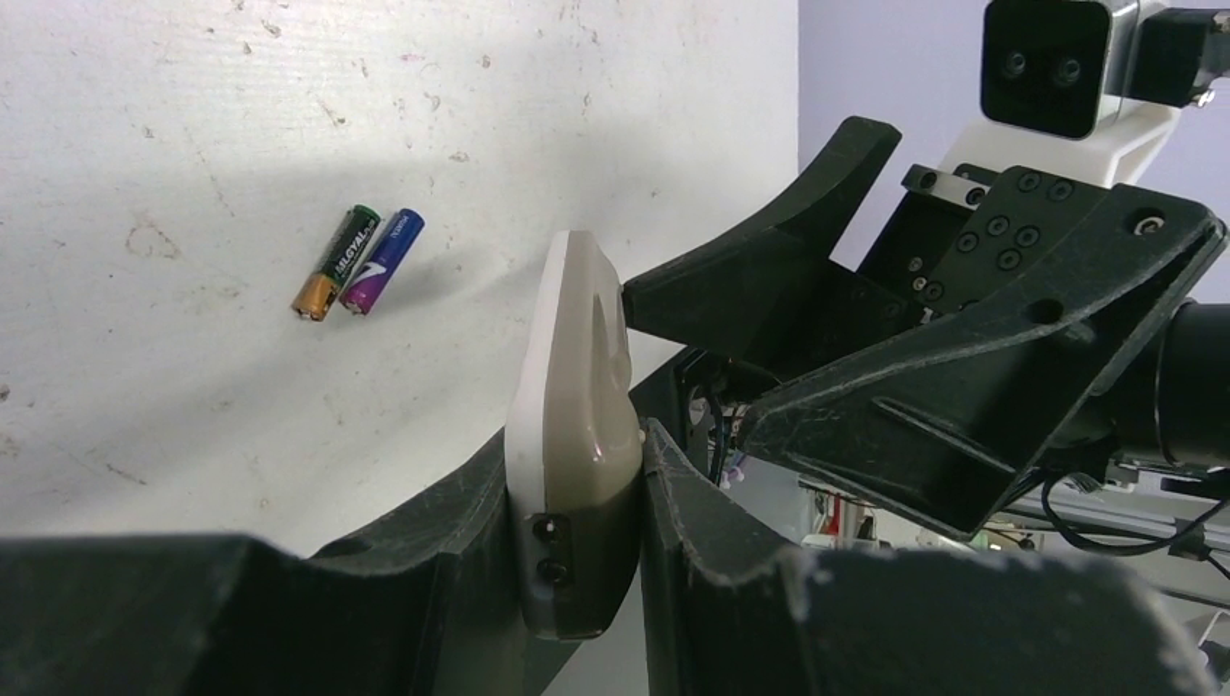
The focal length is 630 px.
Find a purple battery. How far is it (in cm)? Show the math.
Position in the image: (403, 228)
Opposite edges: (351, 311), (413, 211)
Apparent size = sqrt((413 - 351)^2 + (311 - 211)^2) = 118 px
True size ≈ 4.4 cm
Distance = focal length * true size / apparent size = 630 * 4.4 / 118 = 23.5 cm
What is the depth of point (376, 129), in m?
0.225
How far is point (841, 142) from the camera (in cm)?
23.0
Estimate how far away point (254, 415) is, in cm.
19.7
